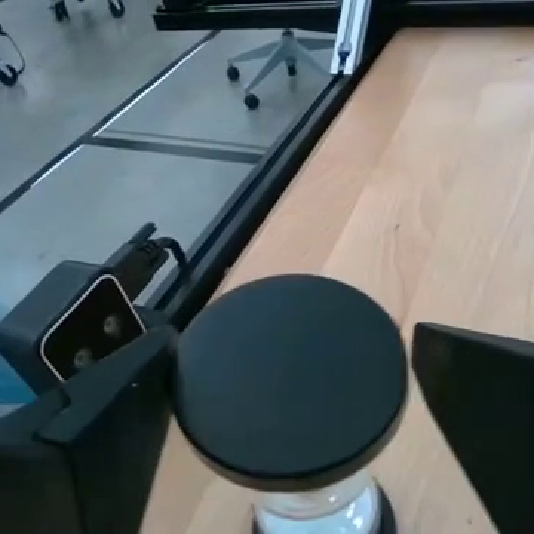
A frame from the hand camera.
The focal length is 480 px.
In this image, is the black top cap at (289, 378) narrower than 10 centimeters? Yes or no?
Yes

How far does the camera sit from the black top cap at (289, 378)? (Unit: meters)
0.088 meters

